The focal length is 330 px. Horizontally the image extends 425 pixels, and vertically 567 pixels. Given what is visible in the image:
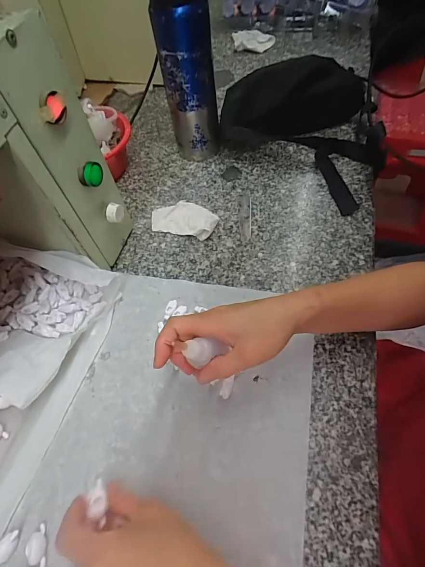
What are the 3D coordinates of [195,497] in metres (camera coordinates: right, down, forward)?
(-0.017, 0.212, 0.324)

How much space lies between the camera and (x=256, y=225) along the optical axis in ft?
1.66

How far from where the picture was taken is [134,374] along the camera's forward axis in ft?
1.31

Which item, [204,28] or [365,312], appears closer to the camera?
[365,312]

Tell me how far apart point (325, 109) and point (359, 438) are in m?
0.54

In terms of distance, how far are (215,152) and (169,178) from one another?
0.10 m

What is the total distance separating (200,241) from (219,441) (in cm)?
27.7

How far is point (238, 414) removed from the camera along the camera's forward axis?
1.187ft

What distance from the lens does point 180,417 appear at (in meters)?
0.37

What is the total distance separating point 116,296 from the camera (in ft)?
1.46

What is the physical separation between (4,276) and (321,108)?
58.6 cm

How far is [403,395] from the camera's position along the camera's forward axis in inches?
17.22

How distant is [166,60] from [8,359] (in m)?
0.45

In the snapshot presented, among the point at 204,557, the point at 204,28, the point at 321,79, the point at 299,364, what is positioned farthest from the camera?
the point at 321,79

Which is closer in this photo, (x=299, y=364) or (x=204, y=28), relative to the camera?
(x=299, y=364)

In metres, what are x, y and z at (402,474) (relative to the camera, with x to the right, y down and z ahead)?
(0.219, 0.221, 0.377)

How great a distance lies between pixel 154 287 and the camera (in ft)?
1.51

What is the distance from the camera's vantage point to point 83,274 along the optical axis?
16.25 inches

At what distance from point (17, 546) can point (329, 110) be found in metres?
0.74

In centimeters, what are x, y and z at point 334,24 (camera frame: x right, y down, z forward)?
(29.6, -62.9, 79.1)

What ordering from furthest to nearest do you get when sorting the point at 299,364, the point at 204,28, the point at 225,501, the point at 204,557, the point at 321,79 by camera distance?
the point at 321,79 > the point at 204,28 > the point at 299,364 > the point at 225,501 > the point at 204,557

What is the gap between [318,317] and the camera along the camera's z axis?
1.012 ft

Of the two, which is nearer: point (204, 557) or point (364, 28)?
point (204, 557)
